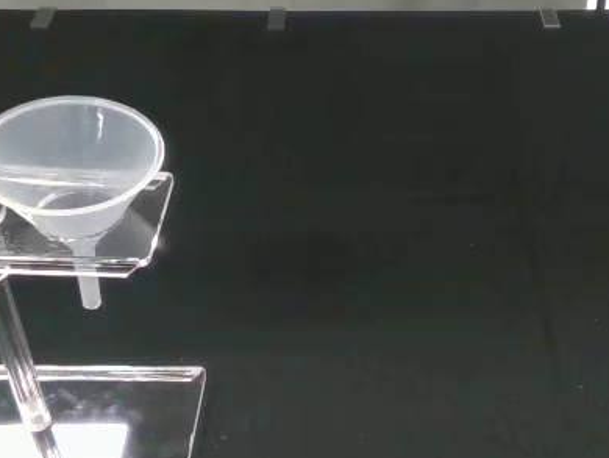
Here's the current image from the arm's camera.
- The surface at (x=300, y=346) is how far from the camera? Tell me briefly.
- The surface at (x=300, y=346) sits 66.9 centimetres from the camera.
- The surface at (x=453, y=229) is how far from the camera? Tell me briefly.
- The surface at (x=453, y=229) sits 76.5 centimetres from the camera.
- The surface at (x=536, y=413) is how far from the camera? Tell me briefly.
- The surface at (x=536, y=413) sits 61.6 centimetres from the camera.
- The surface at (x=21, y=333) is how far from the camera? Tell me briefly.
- The surface at (x=21, y=333) sits 56.6 centimetres from the camera.
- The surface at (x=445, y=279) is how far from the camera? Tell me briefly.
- The surface at (x=445, y=279) sits 72.0 centimetres from the camera.
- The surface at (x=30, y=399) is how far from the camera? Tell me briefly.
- The surface at (x=30, y=399) sits 59.6 centimetres from the camera.
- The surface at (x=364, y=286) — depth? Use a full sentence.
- The picture puts the surface at (x=364, y=286) at a depth of 71.4 centimetres.
